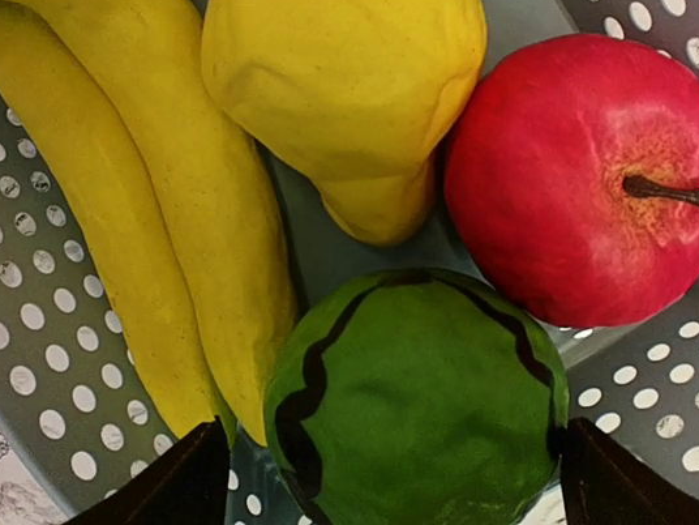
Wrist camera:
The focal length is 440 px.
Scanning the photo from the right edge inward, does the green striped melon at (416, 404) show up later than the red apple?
yes
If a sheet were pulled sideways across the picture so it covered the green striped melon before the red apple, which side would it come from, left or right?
left
